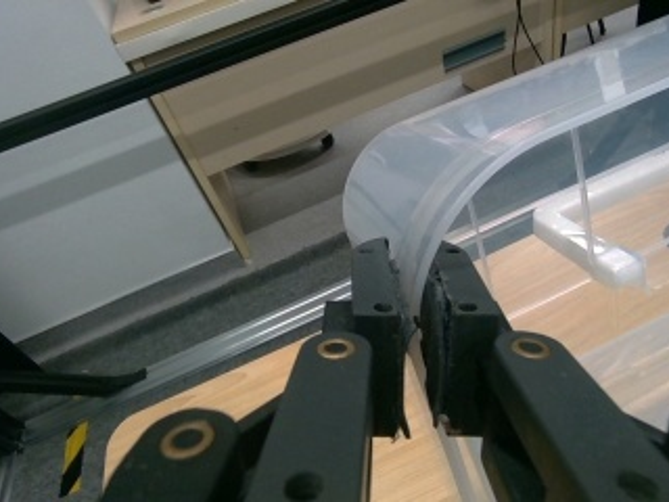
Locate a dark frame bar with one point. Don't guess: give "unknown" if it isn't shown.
(124, 88)
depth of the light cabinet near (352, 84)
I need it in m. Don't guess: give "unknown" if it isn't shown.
1.31
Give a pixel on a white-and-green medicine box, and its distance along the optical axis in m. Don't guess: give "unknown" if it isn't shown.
unknown
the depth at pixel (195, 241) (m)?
1.41
